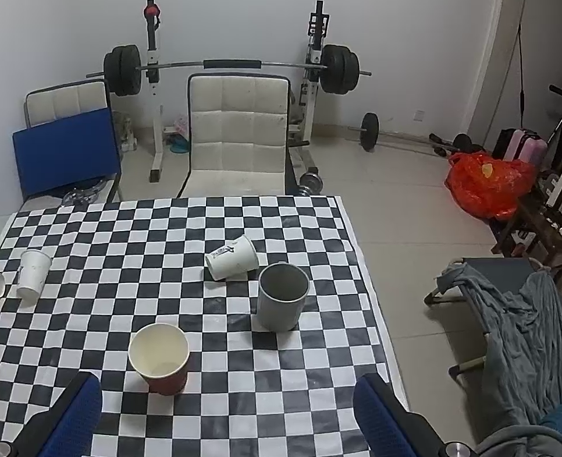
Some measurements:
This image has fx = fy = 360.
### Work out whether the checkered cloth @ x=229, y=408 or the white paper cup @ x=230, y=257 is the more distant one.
The white paper cup.

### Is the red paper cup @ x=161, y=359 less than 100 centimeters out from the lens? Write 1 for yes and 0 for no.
1

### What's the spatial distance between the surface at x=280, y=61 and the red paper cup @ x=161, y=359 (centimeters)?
Close to 237.1 centimeters.

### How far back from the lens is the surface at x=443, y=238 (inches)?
About 82.4 inches.

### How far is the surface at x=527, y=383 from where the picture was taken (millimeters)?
1122 millimeters from the camera.

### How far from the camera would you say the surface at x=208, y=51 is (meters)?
Around 2.238 meters.

